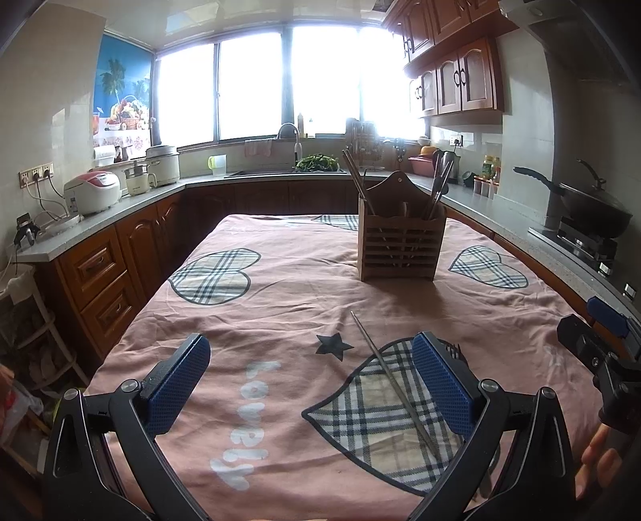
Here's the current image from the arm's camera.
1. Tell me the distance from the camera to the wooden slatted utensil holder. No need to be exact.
Close to 0.4 meters.
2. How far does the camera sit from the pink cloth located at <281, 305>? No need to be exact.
Its depth is about 0.4 meters.
